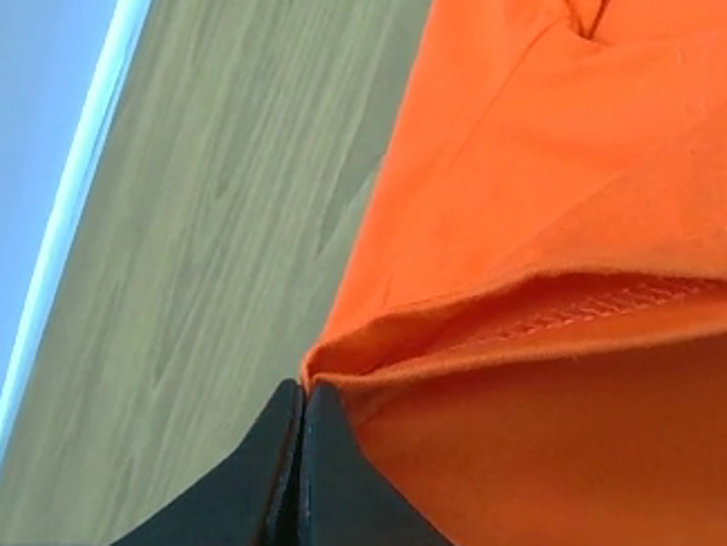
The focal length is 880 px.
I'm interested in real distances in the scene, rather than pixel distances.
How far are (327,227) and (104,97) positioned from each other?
251 mm

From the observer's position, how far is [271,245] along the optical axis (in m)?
0.47

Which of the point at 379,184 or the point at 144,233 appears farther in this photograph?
the point at 144,233

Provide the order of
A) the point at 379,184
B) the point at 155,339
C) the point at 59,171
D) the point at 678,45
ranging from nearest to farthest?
the point at 678,45 < the point at 379,184 < the point at 155,339 < the point at 59,171

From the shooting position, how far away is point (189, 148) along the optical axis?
531mm

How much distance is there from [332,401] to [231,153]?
387 mm

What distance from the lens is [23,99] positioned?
597 millimetres

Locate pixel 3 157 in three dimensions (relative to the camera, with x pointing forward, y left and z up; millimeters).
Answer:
(606, 252, 80)

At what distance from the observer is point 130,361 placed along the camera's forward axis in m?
0.55

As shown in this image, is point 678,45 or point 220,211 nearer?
point 678,45

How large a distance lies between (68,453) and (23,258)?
0.15 metres

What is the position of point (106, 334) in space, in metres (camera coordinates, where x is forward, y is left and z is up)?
(0.573, 0.170, -0.041)

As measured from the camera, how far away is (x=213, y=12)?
52.8cm

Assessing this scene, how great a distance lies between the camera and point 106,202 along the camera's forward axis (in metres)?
0.59

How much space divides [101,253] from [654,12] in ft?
1.29

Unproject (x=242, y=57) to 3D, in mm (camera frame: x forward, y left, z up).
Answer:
(505, 70, 124)

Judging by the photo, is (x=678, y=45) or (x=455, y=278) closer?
(x=678, y=45)

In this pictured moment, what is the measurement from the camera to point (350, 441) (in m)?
0.11

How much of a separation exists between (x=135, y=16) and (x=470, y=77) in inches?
12.03

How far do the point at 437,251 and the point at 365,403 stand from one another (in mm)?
225

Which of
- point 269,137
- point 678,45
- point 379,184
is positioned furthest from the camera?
point 269,137

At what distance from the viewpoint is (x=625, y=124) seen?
327 millimetres

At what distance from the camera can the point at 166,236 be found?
53.8 centimetres
